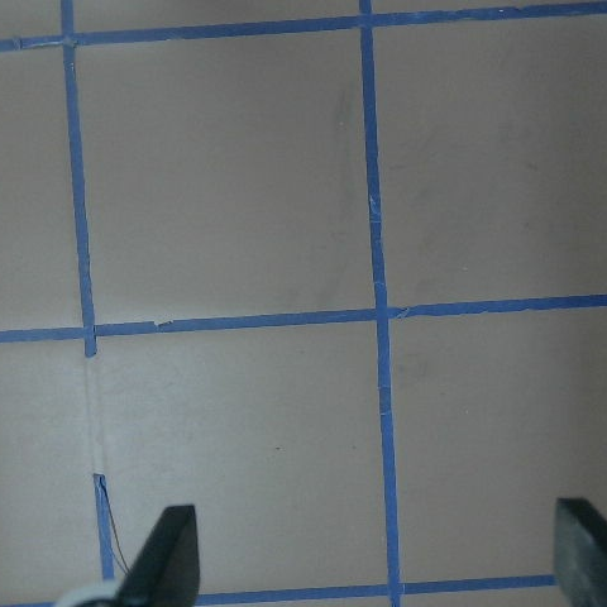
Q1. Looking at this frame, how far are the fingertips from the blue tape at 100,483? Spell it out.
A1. forty-one centimetres

